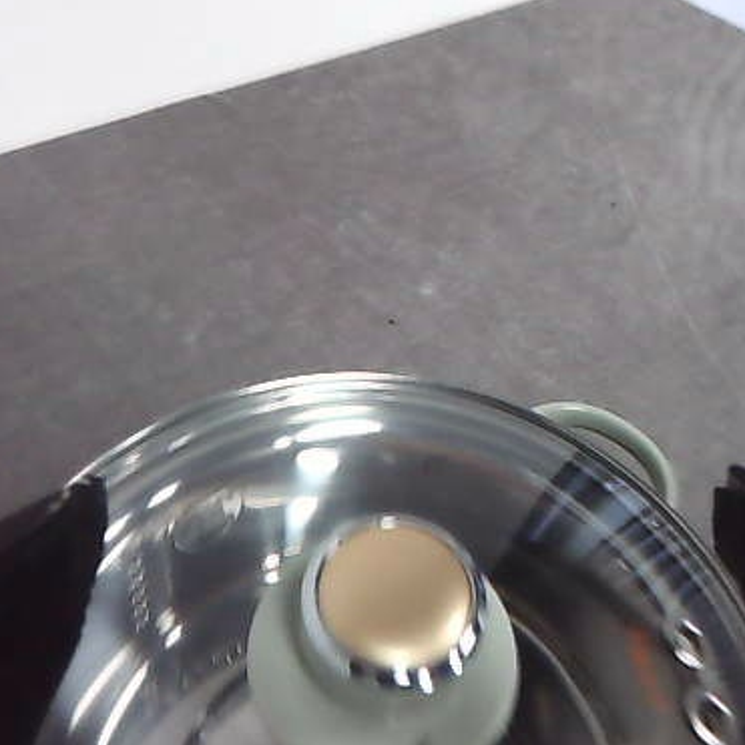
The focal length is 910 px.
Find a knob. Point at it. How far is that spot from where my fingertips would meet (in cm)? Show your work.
Where the fingertips would meet: pixel (414, 500), depth ≈ 13.3 cm
Knob: pixel (388, 649), depth ≈ 21.7 cm
Forward = object depth - fingertip depth = 21.7 - 13.3 = 8.4 cm
Right of the fingertips ≈ -0.6 cm
Down from the fingertips ≈ 5.2 cm
Straight-line distance = √(forward² + right² + down²) = √(8.4² + (-0.6)² + 5.2²) = 9.9 cm
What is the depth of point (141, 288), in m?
0.573
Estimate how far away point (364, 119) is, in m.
0.747
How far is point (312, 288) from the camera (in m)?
0.588
